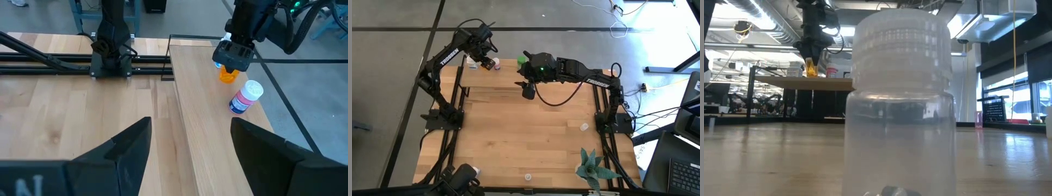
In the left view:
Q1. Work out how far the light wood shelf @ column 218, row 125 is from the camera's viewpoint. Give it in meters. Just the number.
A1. 0.360

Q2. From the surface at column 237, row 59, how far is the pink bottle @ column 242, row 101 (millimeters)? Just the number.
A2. 125

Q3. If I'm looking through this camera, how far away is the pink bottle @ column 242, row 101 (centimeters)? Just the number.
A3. 35.5

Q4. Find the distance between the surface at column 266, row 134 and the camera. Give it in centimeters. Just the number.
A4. 7.9

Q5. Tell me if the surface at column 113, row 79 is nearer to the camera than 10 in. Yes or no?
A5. No.

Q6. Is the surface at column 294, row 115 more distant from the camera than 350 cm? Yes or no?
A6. No.

